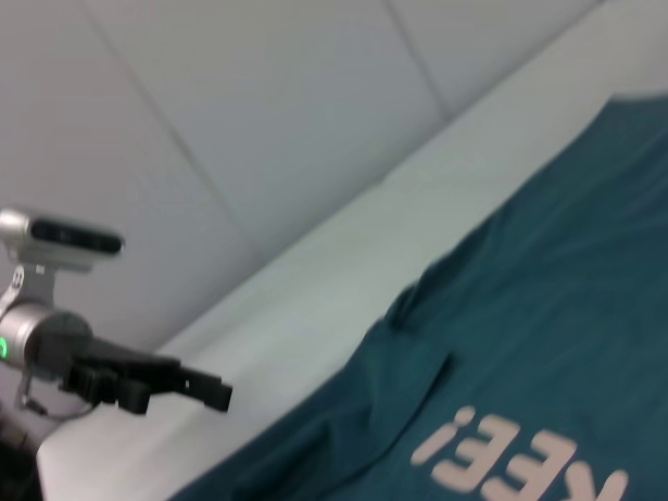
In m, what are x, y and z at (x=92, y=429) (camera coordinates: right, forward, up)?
(-0.284, 0.786, -0.212)

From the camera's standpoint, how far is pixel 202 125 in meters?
0.940

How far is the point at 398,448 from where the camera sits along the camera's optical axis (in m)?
0.431

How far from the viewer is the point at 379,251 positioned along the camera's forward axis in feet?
2.497

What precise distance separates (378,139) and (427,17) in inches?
8.36

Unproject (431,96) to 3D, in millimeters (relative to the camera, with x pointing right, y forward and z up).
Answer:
(160, 1078, 252)

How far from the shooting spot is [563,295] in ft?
1.554

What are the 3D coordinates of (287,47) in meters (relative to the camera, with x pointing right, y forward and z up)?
(-0.069, 0.978, 0.300)

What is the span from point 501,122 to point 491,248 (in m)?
0.378

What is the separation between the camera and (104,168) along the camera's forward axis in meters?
0.894

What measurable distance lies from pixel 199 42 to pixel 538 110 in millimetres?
473

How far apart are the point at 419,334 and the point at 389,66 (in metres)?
0.622

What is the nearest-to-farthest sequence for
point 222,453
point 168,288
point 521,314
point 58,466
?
point 521,314 → point 222,453 → point 58,466 → point 168,288

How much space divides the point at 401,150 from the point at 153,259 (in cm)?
42.4

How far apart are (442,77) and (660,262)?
27.67 inches

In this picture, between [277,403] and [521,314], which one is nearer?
[521,314]

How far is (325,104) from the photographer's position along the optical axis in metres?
1.009

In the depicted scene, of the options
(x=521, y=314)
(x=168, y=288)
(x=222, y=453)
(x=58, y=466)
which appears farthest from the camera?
(x=168, y=288)

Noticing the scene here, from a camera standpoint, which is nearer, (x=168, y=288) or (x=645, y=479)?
(x=645, y=479)

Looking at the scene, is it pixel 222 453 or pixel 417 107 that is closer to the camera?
pixel 222 453

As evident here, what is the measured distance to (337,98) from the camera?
1015mm

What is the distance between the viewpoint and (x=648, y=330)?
39.4 centimetres

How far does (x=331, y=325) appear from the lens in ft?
2.168
